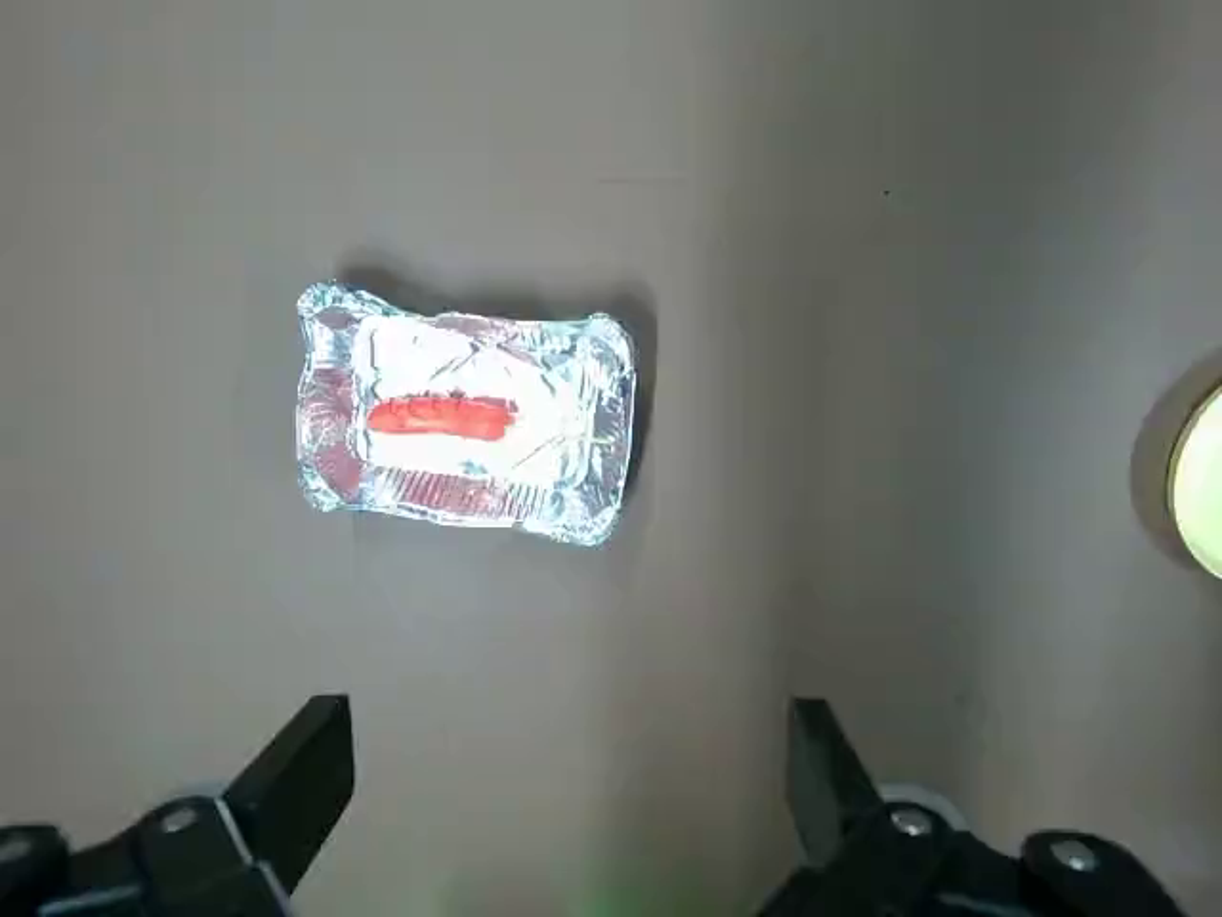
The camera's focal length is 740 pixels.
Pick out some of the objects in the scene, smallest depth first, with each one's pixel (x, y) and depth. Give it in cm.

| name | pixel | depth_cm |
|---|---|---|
| silver foil tray | [445, 419] | 51.7 |
| red pepper | [487, 419] | 52.0 |

